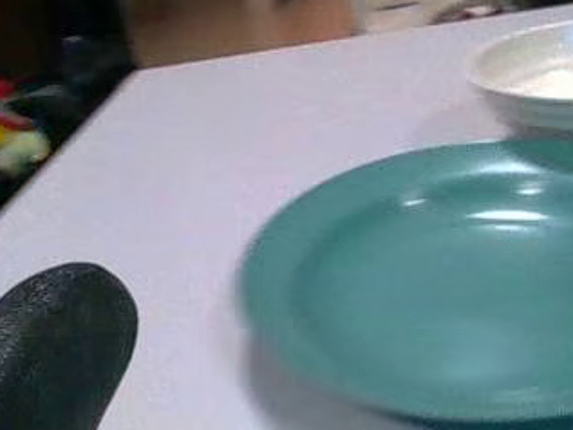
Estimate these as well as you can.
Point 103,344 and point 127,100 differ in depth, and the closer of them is point 103,344.
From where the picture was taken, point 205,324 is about 38.6cm away.
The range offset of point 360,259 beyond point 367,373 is 6.9cm.
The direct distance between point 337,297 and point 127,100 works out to 47.5cm.
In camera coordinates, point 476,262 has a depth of 37.3cm.
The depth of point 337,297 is 36.2cm.
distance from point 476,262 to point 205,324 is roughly 14.3cm
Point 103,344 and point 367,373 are 23.5cm apart.
